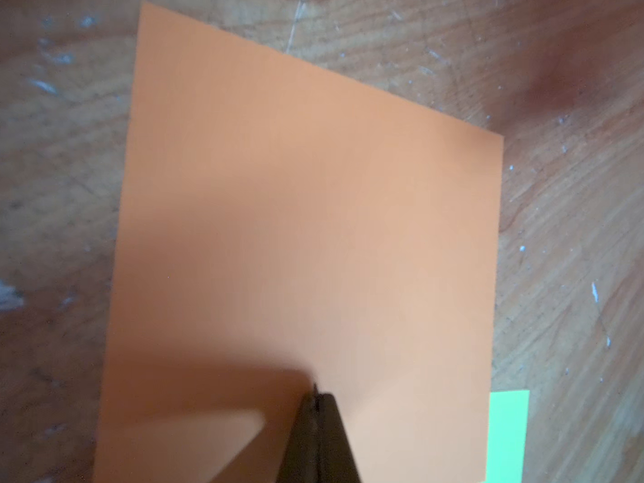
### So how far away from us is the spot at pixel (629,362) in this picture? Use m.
I'd say 0.203 m.

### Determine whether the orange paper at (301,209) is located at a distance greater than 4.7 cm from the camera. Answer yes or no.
Yes.

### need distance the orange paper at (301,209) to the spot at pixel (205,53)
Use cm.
Close to 4.8 cm.

